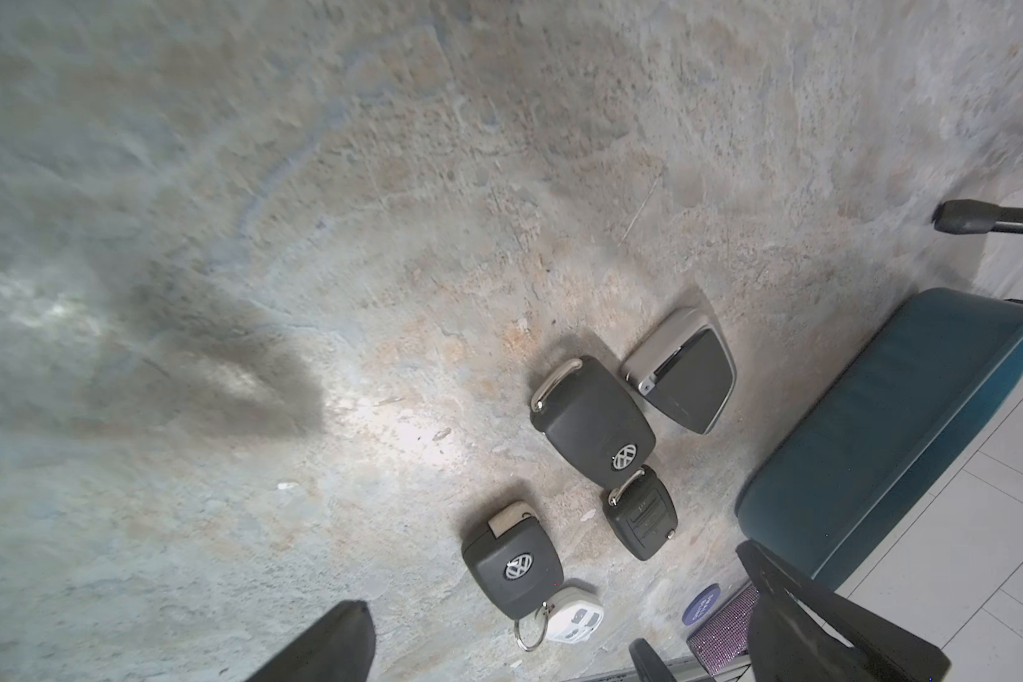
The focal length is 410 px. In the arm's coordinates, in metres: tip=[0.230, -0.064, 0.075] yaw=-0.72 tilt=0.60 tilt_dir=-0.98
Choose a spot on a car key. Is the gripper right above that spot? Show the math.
Car key: at (585, 413)
Where the gripper would land: (459, 445)
Offset right in the image ≈ 0.041 m
Offset up in the image ≈ 0.005 m
Image right, in the arm's axes = (cos(yaw), sin(yaw)) = (cos(-0.72), sin(-0.72)) = (0.752, -0.659)
Image up, in the arm's axes = (-sin(yaw), cos(yaw)) = (0.659, 0.752)
Move = offset right × image right + offset up × image up = 0.041 × (0.752, -0.659) + 0.005 × (0.659, 0.752) = (0.034, -0.023) m
New position = tip + move = (0.230, -0.064) + (0.034, -0.023) = (0.264, -0.087) m
Distance to move = √(0.034² + (-0.023)²) = 0.041 m
Lined up (within 0.02 m)? 0.041 ≥ 0.02, so no
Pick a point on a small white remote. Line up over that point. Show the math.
Small white remote: at (576, 611)
Where the gripper would land: (459, 445)
Offset right in the image ≈ 0.044 m
Offset up in the image ≈ -0.130 m
Image right, in the arm's axes = (cos(yaw), sin(yaw)) = (cos(-0.72), sin(-0.72)) = (0.752, -0.659)
Image up, in the arm's axes = (-sin(yaw), cos(yaw)) = (0.659, 0.752)
Move = offset right × image right + offset up × image up = 0.044 × (0.752, -0.659) + (-0.130) × (0.659, 0.752) = (-0.053, -0.127) m
New position = tip + move = (0.230, -0.064) + (-0.053, -0.127) = (0.177, -0.191) m
Distance to move = √((-0.053)² + (-0.127)²) = 0.138 m
Already lined up (within 0.02 m)? 0.138 ≥ 0.02, so no
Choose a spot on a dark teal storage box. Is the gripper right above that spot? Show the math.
Dark teal storage box: at (930, 379)
Where the gripper would land: (459, 445)
Offset right in the image ≈ 0.281 m
Offset up in the image ≈ -0.049 m (measured parallel to the ground, though from here the point appears above the landing spot)
Image right, in the arm's axes = (cos(yaw), sin(yaw)) = (cos(-0.72), sin(-0.72)) = (0.752, -0.659)
Image up, in the arm's axes = (-sin(yaw), cos(yaw)) = (0.659, 0.752)
Move = offset right × image right + offset up × image up = 0.281 × (0.752, -0.659) + (-0.049) × (0.659, 0.752) = (0.179, -0.222) m
New position = tip + move = (0.230, -0.064) + (0.179, -0.222) = (0.409, -0.286) m
Distance to move = √(0.179² + (-0.222)²) = 0.285 m
Lined up (within 0.02 m)? 0.285 ≥ 0.02, so no
